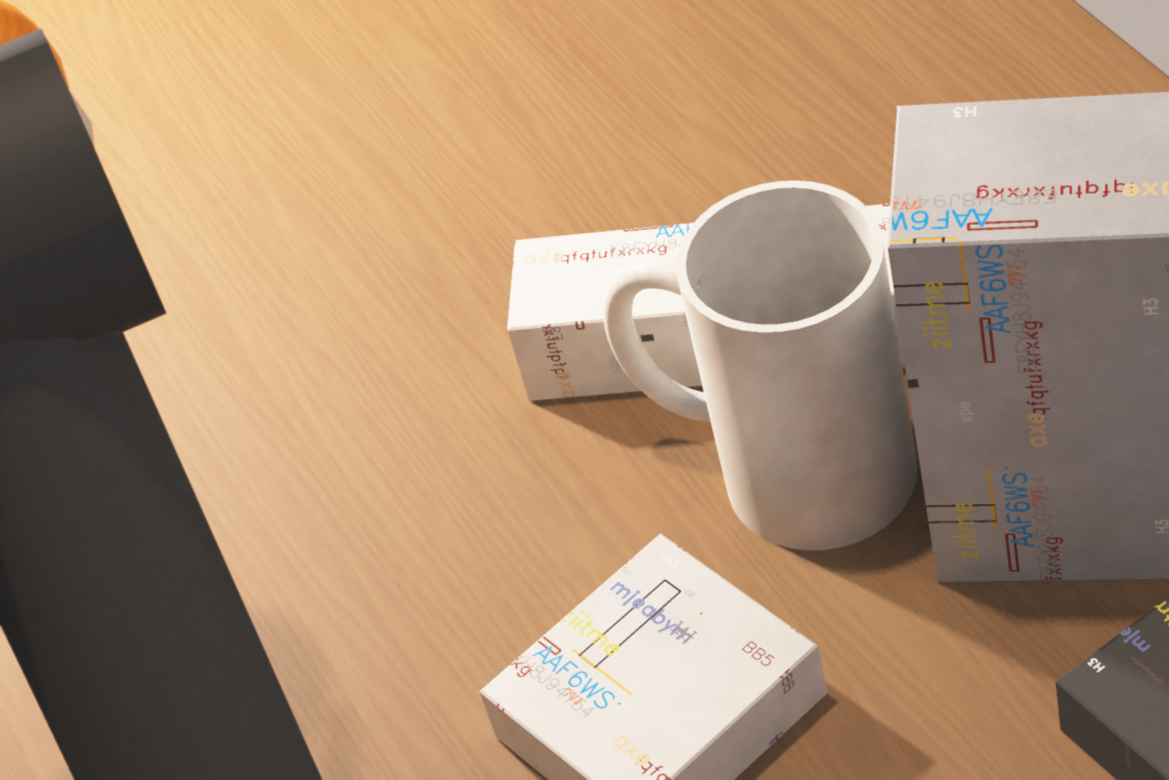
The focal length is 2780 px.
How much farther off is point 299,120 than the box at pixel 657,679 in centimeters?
25
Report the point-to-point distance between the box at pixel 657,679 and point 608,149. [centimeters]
28
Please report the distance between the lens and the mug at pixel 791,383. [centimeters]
88
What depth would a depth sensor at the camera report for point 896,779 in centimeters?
87
